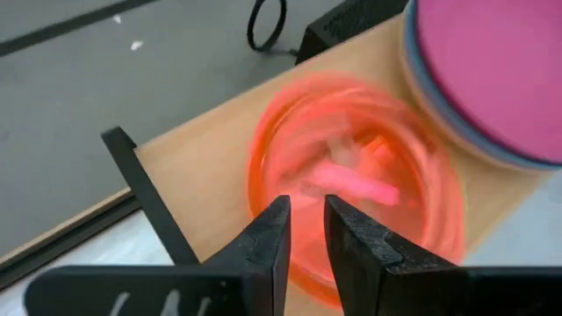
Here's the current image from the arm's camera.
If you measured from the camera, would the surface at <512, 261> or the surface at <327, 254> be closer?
The surface at <327, 254> is nearer the lens.
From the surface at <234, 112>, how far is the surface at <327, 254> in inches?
approx 4.5 in
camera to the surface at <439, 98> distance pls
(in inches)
7.9 in from the camera.
